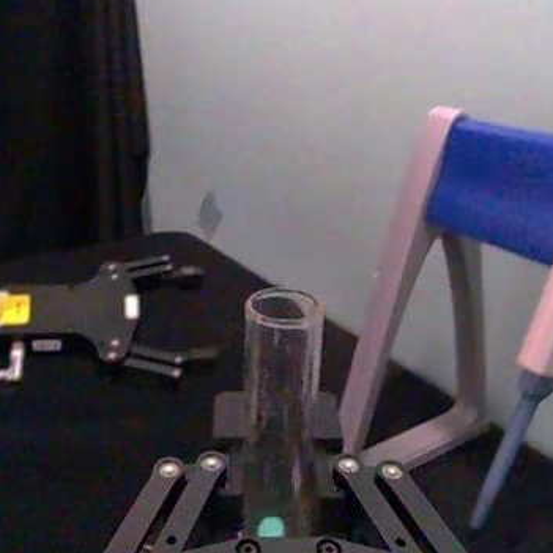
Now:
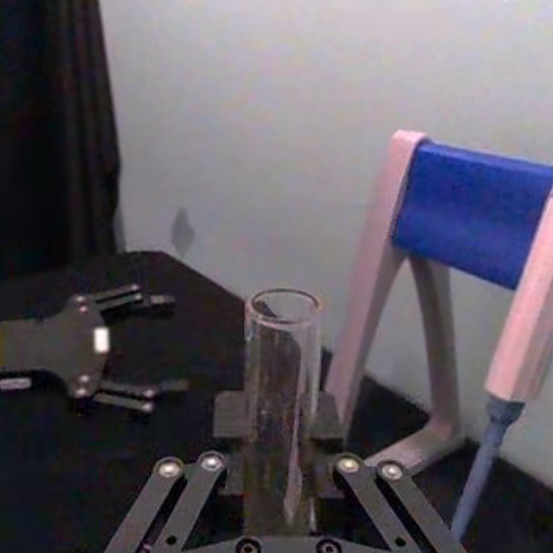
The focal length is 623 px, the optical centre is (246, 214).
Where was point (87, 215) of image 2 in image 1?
[116, 195]
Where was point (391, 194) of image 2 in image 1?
[426, 170]
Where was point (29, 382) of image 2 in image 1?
[60, 344]
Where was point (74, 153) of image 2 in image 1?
[105, 134]
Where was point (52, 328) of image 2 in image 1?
[84, 294]
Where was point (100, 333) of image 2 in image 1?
[130, 300]
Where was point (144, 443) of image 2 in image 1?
[172, 408]
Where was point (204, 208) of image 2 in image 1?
[232, 190]
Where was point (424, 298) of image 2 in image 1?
[455, 278]
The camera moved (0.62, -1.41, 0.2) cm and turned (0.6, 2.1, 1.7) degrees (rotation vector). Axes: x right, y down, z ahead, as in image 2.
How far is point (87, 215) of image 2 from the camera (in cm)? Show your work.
Same point in image 1: (116, 195)
Lens distortion: small
With the camera's turn undone = (116, 195) rotated by (-0.6, -2.1, -1.7) degrees = (92, 206)
Disparity in y = 206 - 215 = -9 px, too small to triangulate
Depth: about 101.5 cm
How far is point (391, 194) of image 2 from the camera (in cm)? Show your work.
Same point in image 1: (426, 170)
Lens distortion: small
With the camera's turn undone = (426, 170) rotated by (-0.6, -2.1, -1.7) degrees = (400, 172)
Disparity in y = 172 - 194 = -22 px
Pixels from centre = 172 - 214 = -42 px
Depth = (focal length * move down - pixels from centre * move ahead) / disparity = (623 * (-1.41) - (-42) * 0.2) / (-22) = (-878.43 - (-8.4)) / (-22) = -870.03 / (-22) = 39.5 cm
